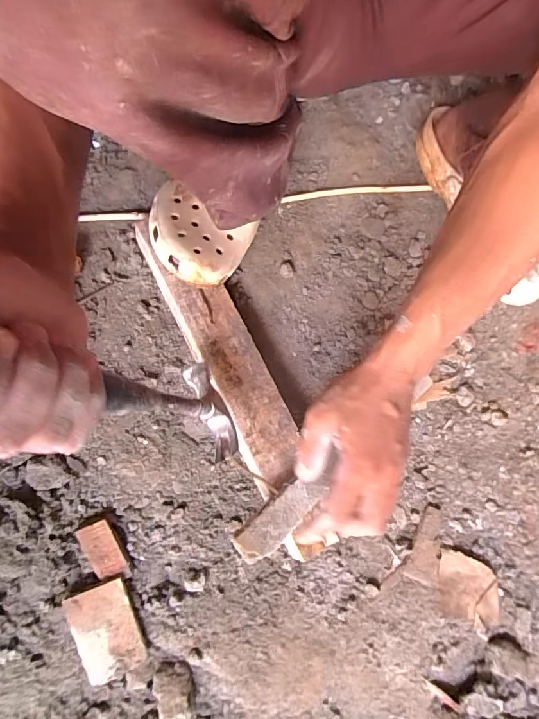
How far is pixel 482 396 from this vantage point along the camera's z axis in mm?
520

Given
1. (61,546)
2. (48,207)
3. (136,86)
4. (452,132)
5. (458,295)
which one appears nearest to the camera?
(136,86)

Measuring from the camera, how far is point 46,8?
0.377ft

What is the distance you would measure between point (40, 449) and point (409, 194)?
1.700 ft

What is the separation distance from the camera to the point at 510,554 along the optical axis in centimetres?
49.2

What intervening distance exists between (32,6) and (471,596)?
582mm

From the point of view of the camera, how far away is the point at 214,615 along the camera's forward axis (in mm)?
450

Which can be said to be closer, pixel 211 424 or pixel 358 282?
pixel 211 424

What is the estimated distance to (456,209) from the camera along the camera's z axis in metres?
0.29

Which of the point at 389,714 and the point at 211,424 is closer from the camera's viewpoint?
the point at 211,424

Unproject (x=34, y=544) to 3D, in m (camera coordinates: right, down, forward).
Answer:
(-0.231, 0.182, 0.420)

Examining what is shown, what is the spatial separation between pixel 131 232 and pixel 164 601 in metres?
0.40

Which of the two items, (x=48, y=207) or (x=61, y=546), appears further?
(x=61, y=546)

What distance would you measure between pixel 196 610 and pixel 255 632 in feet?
0.22

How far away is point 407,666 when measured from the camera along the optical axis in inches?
18.11

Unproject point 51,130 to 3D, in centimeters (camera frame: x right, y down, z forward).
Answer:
(-14.1, -14.8, 27.6)

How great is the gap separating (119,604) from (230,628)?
0.387 ft

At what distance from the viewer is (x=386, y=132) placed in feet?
1.80

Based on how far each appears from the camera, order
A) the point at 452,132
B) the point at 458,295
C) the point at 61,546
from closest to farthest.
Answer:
the point at 458,295 < the point at 61,546 < the point at 452,132

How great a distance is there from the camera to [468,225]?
278 millimetres

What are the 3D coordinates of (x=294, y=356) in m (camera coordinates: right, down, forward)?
(0.029, -0.003, 0.505)

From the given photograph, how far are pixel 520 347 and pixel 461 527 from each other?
0.757 feet

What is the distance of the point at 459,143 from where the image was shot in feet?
1.59
